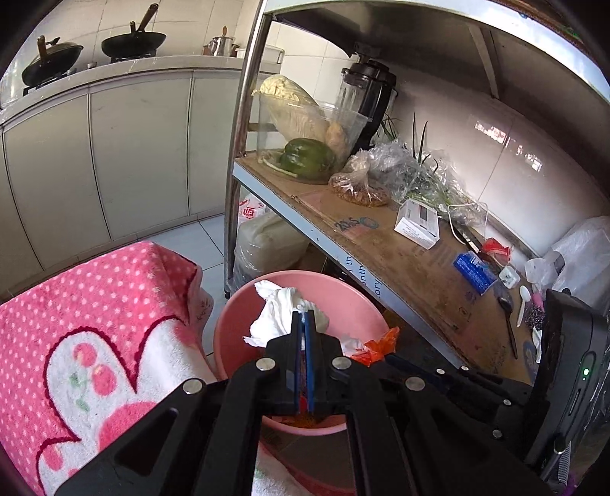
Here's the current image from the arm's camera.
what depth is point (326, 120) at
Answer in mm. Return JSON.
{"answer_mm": 419}
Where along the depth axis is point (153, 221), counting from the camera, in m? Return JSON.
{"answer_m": 0.883}
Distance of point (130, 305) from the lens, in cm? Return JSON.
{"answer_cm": 19.9}
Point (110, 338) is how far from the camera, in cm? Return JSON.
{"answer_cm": 16.7}
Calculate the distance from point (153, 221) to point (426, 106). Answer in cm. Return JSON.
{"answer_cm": 110.4}
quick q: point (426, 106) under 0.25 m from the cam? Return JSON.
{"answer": false}
